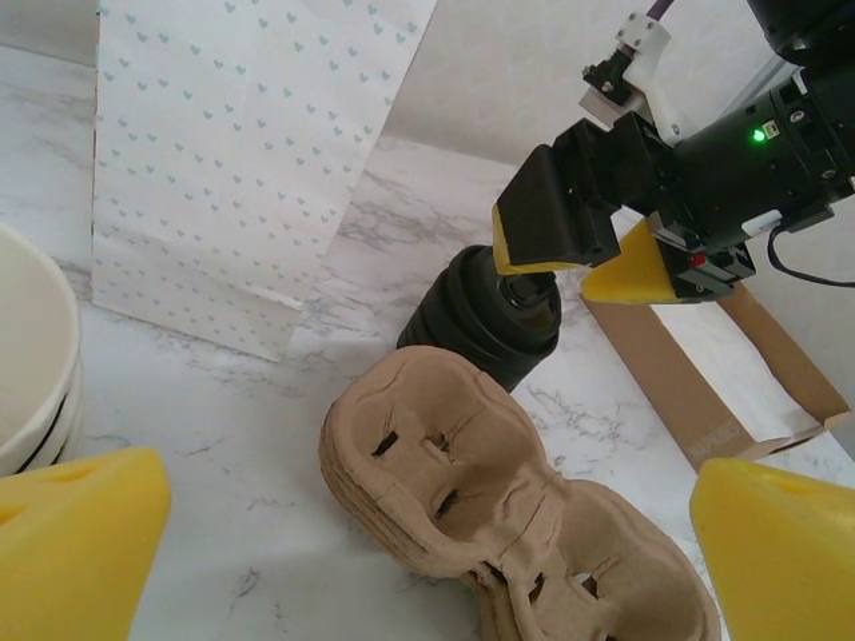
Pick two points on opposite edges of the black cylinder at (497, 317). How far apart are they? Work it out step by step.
Actual size ~ 8.9 cm
Opposite edges: (429, 290), (555, 341)
Apparent size = sqrt((555 - 429)**2 + (341 - 290)**2) = 136 px
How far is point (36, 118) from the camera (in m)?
0.37
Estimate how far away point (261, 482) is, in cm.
27.5
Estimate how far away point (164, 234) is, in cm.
25.9
